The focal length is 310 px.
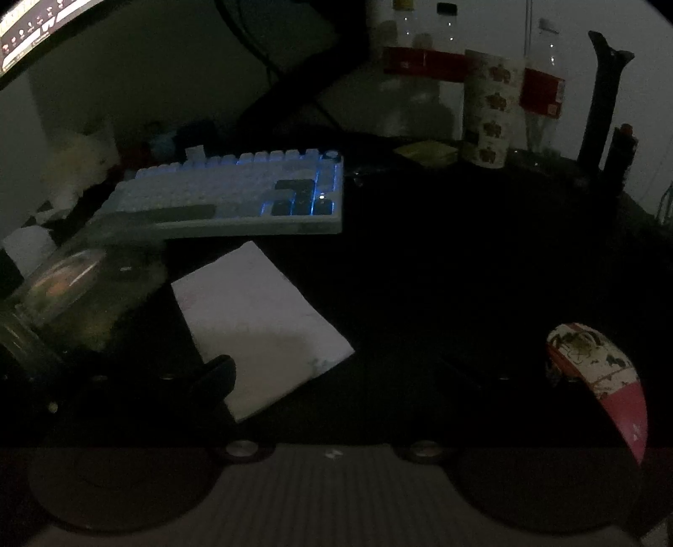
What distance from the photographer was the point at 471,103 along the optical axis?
1.060 ft

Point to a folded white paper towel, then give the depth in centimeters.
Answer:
(256, 324), 21.6 centimeters

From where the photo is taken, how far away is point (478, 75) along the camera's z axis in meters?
0.288

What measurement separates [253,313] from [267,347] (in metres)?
0.033

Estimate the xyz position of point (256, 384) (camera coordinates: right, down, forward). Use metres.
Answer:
(-0.048, 0.062, 0.183)

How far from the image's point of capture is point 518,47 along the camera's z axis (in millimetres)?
335

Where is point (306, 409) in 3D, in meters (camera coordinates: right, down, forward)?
(-0.016, 0.073, 0.171)

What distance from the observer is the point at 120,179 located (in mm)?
379

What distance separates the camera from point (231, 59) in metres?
0.384

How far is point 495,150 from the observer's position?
34.4 cm

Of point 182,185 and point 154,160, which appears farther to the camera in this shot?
point 154,160

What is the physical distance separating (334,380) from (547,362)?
137 millimetres

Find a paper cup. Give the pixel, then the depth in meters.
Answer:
[488,113], 0.312 meters

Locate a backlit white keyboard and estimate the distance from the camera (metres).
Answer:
(236, 197), 0.299 metres

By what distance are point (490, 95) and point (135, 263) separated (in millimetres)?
437

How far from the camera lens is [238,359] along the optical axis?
0.643 ft

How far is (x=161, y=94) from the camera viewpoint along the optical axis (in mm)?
413

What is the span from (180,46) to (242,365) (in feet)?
1.659

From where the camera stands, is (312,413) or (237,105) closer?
(312,413)

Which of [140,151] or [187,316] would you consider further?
[140,151]
